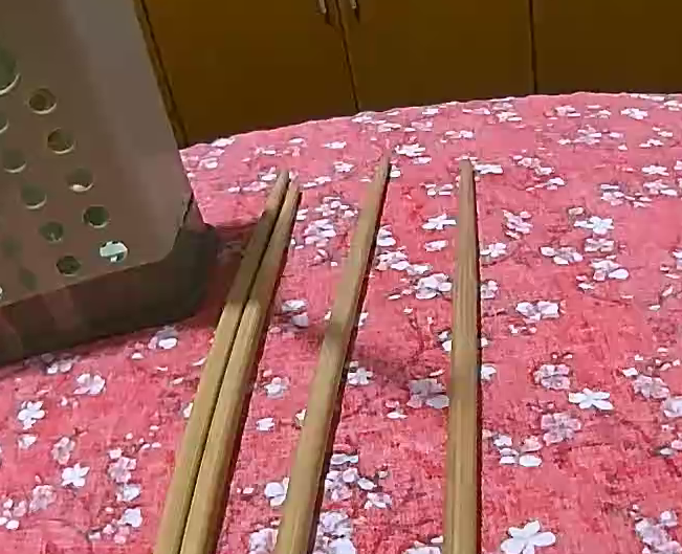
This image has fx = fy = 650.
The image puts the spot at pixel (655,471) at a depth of 5.1 inches.
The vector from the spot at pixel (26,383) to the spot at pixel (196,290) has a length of 2.9 inches.
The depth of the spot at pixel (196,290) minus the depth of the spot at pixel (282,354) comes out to 1.3 inches.
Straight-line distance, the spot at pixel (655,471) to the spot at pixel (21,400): 8.0 inches.
